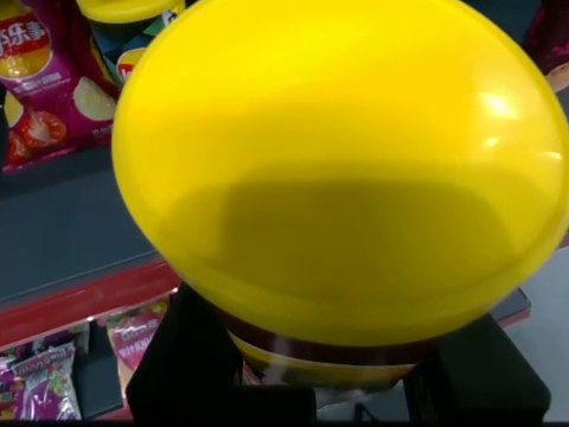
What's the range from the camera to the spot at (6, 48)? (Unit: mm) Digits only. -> 386
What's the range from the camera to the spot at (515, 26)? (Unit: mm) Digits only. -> 583
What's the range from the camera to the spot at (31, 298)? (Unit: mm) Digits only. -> 354
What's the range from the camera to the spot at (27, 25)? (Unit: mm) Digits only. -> 389
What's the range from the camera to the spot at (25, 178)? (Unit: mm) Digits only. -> 451
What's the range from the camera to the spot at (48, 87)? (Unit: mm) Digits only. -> 407
